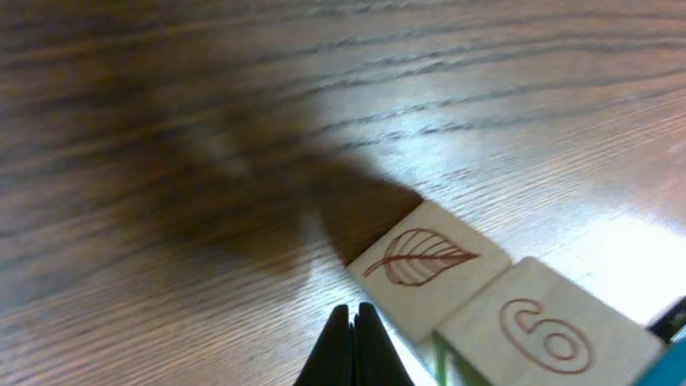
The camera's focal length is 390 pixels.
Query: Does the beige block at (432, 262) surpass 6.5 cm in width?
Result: no
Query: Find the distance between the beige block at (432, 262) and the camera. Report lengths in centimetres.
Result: 9.4 cm
